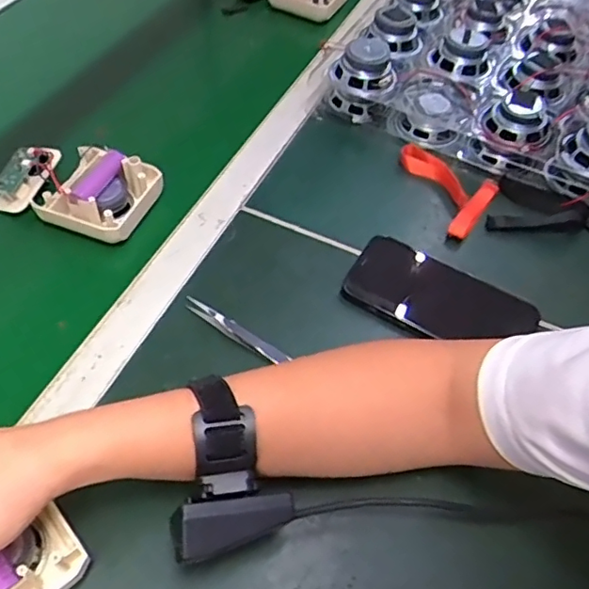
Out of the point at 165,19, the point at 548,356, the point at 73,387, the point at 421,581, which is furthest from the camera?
the point at 165,19

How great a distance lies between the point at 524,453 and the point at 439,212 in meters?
0.322

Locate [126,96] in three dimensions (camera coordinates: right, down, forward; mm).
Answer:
(-190, -224, 646)

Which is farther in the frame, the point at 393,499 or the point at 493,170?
the point at 493,170

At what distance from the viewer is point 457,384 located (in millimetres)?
359

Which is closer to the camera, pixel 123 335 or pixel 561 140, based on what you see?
pixel 123 335

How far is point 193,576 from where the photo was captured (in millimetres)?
361

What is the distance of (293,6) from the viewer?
0.785 metres

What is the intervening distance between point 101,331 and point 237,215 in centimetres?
17.2

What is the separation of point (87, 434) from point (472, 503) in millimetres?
246

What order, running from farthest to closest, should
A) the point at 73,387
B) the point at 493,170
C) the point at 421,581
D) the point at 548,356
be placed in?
the point at 493,170
the point at 73,387
the point at 421,581
the point at 548,356

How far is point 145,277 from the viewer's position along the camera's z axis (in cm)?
50.3

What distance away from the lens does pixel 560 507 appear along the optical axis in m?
0.375

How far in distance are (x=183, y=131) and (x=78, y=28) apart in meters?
0.256

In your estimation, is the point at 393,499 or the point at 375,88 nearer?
the point at 393,499

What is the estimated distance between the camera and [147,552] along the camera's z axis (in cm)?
36.5

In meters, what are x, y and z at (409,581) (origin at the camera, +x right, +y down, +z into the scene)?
(0.074, 0.183, 0.365)

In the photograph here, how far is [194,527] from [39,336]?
0.986 ft

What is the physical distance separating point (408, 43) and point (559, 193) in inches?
9.46

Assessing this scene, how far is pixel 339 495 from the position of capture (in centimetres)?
37.1

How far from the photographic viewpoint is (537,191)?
0.583m

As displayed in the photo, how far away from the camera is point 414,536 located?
372 millimetres

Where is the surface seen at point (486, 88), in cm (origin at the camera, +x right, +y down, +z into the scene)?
(21.2, -22.6, 62.9)
